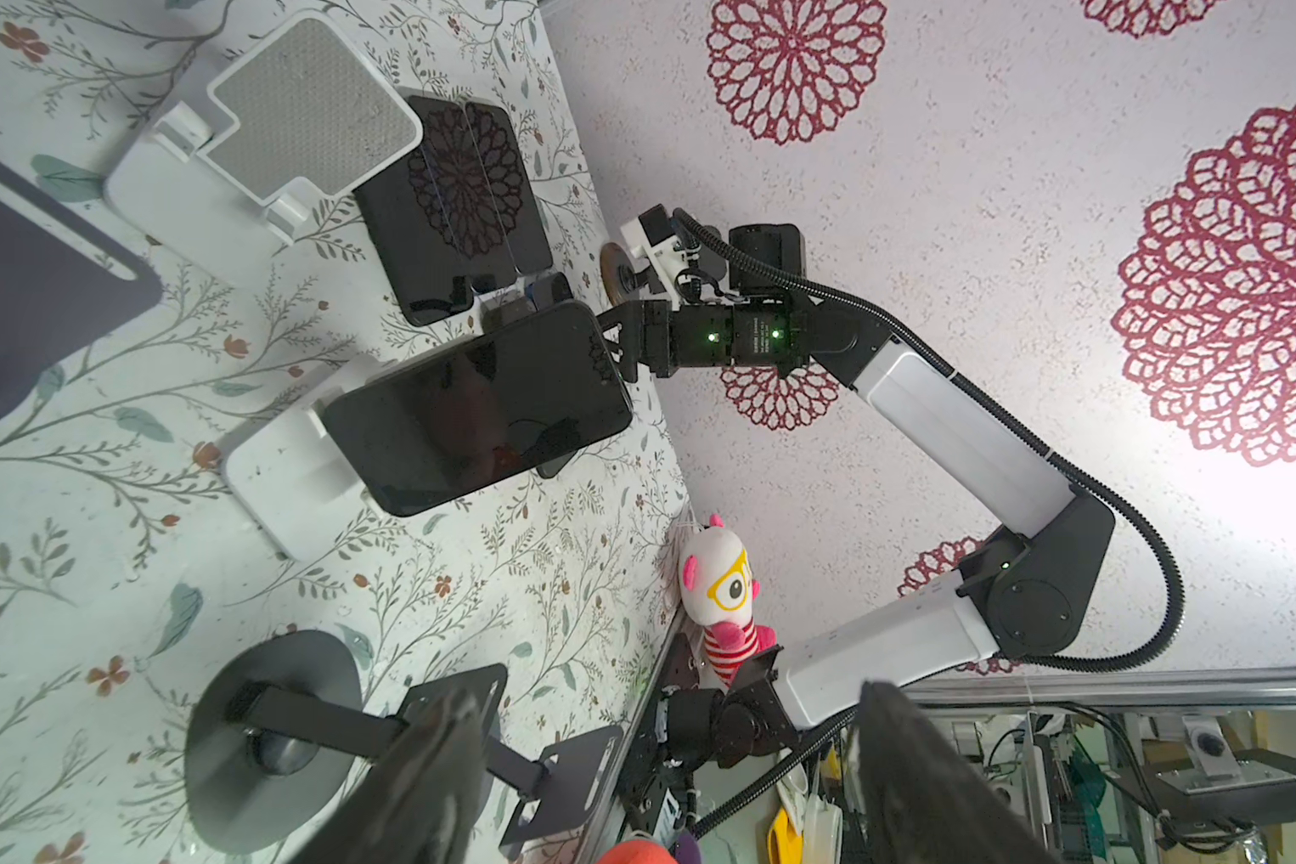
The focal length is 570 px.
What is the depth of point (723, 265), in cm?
53.1
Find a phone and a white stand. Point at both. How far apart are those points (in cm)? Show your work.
Phone: at (512, 399), depth ~ 29.0 cm
White stand: at (291, 477), depth ~ 29.5 cm
Difference across the image ~ 12.1 cm
Depth difference = 29.5 - 29.0 = 0.5 cm
Total distance = sqrt(difference across the image**2 + depth difference**2) = sqrt(12.1**2 + 0.5**2) = 12.1 cm
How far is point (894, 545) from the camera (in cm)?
81.9
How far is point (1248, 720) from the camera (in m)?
0.747
